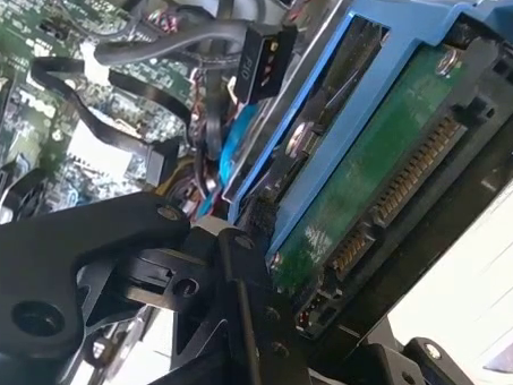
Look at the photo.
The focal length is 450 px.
What would a ruler say the black connector at pixel x=266, y=53 is, lengthwise? Give it in m. Format: JSON

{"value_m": 0.023}

At what distance from the camera does the black connector at pixel x=266, y=53 appear? Give it in m. Format: JSON

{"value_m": 0.133}

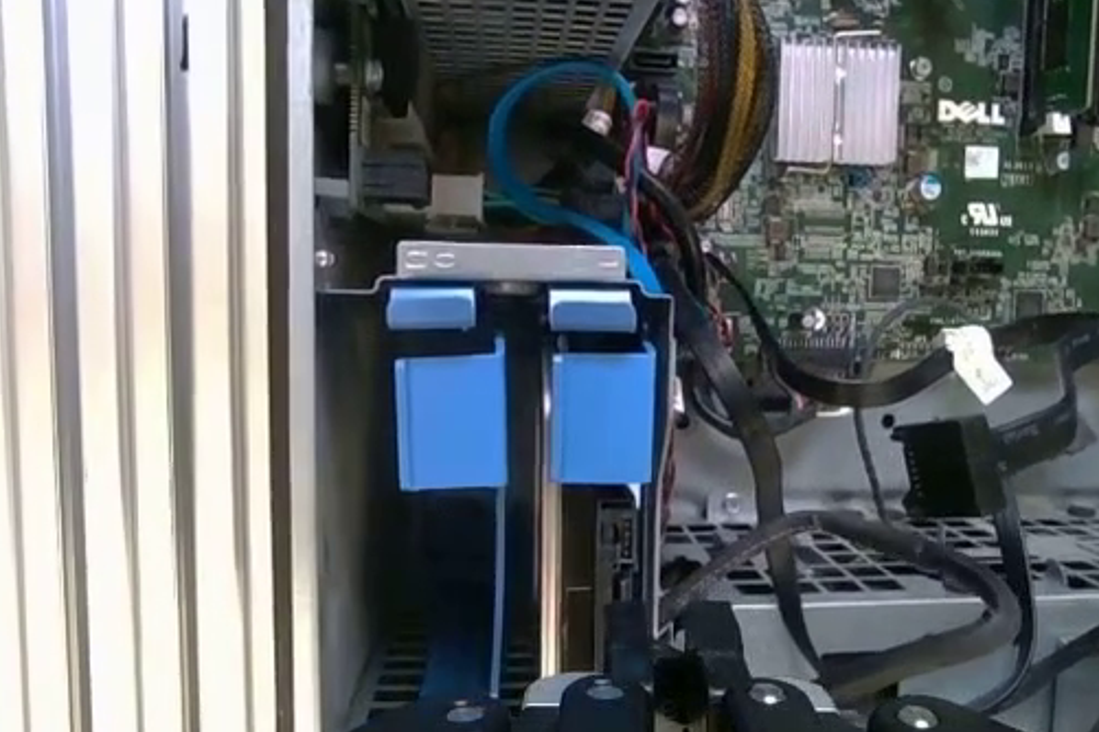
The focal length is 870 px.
At what distance from the camera does the white tag at pixel x=972, y=347 appear? Give it in m. Format: JSON

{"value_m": 0.214}

